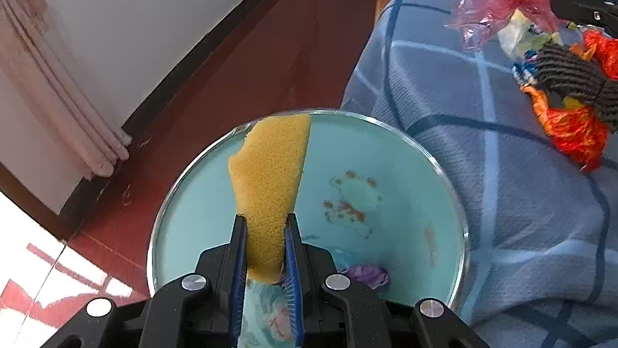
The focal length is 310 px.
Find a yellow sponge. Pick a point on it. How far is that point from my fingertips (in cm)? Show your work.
Where the fingertips would meet: pixel (263, 228), depth ≈ 13.1 cm
Yellow sponge: pixel (267, 167), depth ≈ 13.2 cm
Forward = object depth - fingertip depth = 13.2 - 13.1 = 0.1 cm
Right of the fingertips ≈ 0.2 cm
Down from the fingertips ≈ -2.6 cm
Distance = √(forward² + right² + down²) = √(0.1² + 0.2² + (-2.6)²) = 2.6 cm
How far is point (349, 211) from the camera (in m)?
0.335
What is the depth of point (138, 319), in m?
0.067
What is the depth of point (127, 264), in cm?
87.7
